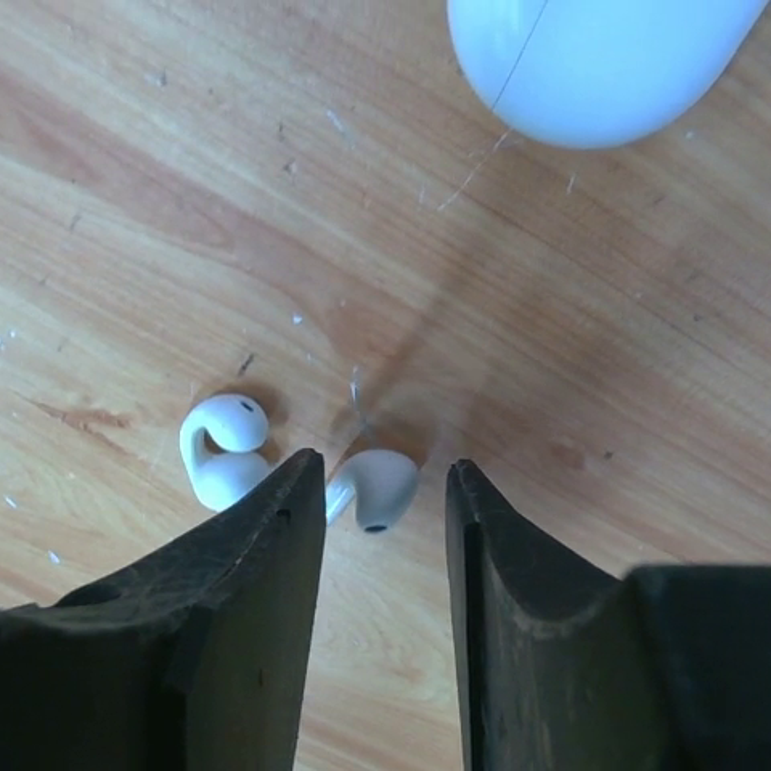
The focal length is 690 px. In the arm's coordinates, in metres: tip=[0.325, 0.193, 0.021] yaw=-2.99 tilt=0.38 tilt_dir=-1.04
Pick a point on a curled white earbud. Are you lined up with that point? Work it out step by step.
Curled white earbud: at (376, 474)
Where the gripper would land: (384, 460)
Offset right in the picture ≈ -0.001 m
Offset up in the picture ≈ -0.003 m
Picture right, in the arm's axes = (cos(yaw), sin(yaw)) = (cos(-2.99), sin(-2.99)) = (-0.989, -0.151)
Picture up, in the arm's axes = (-sin(yaw), cos(yaw)) = (0.151, -0.989)
Move = offset right × picture right + offset up × picture up = -0.001 × (-0.989, -0.151) + (-0.003) × (0.151, -0.989) = (0.001, 0.003) m
Goal = tip + move = (0.325, 0.193) + (0.001, 0.003) = (0.326, 0.196) m
Distance to move = √(0.001² + 0.003²) = 0.003 m
Lined up (within 0.02 m)? 0.003 < 0.02, so yes
